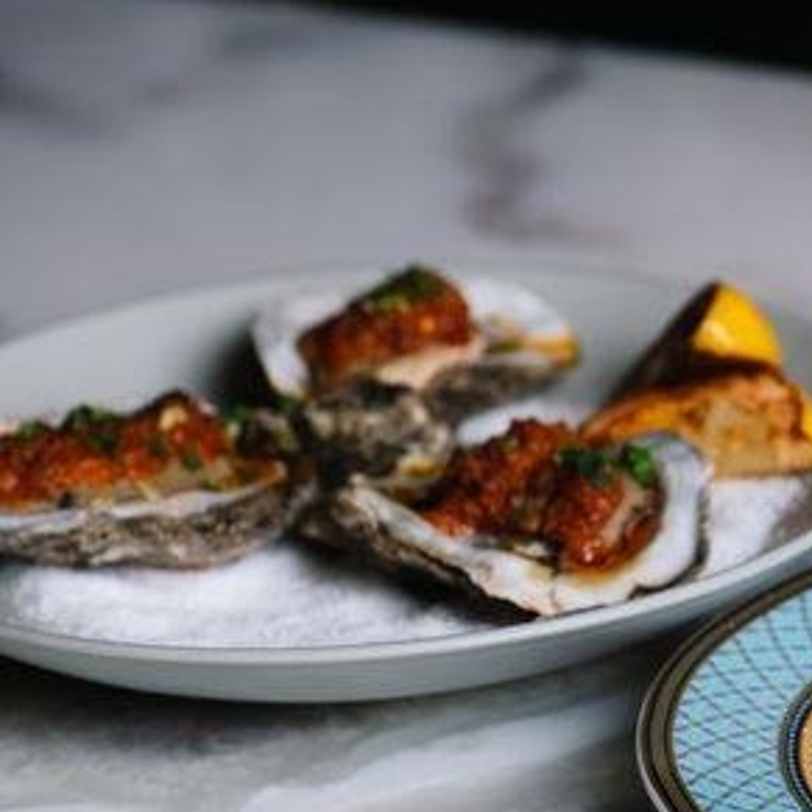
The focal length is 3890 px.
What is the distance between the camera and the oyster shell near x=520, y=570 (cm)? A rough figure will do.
~82 centimetres

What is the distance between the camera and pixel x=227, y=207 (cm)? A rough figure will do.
~118 centimetres

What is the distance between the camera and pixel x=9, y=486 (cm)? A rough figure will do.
~87 centimetres

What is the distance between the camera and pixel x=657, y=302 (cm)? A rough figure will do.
~99 centimetres

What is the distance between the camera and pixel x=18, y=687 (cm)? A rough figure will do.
~86 centimetres

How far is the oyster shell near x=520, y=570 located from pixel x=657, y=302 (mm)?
~183 millimetres

